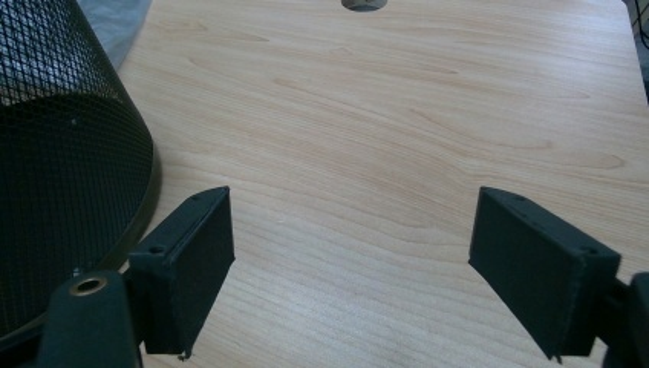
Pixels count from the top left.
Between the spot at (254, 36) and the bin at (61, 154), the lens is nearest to the bin at (61, 154).
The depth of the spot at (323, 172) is 22.7 cm.
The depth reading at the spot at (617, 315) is 6.2 cm.
